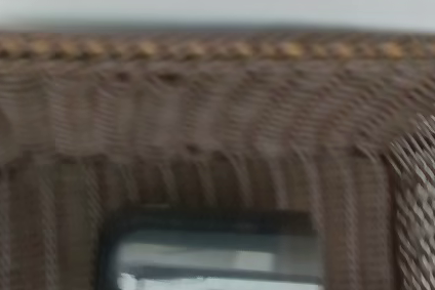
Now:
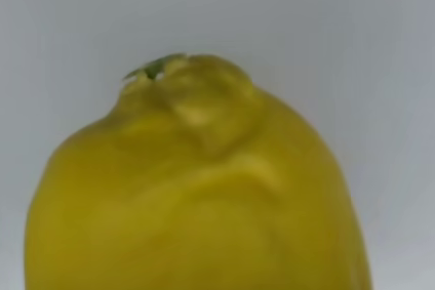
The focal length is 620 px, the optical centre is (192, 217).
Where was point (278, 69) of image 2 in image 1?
out of view
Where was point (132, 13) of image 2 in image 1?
out of view
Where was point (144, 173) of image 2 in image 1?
out of view
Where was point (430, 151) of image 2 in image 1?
out of view
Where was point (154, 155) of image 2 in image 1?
out of view
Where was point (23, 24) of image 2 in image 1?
out of view
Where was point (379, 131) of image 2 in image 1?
out of view
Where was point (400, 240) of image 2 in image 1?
out of view
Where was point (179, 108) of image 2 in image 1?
out of view
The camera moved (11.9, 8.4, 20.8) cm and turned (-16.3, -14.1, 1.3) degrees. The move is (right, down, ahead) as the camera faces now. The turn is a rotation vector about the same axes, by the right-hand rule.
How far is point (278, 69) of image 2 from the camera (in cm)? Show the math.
Same point in image 1: out of view, so can't triangulate
Depth by eye ≈ 15.5 cm
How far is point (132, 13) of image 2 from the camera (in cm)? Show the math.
Same point in image 1: out of view, so can't triangulate
Depth by eye ≈ 15.0 cm
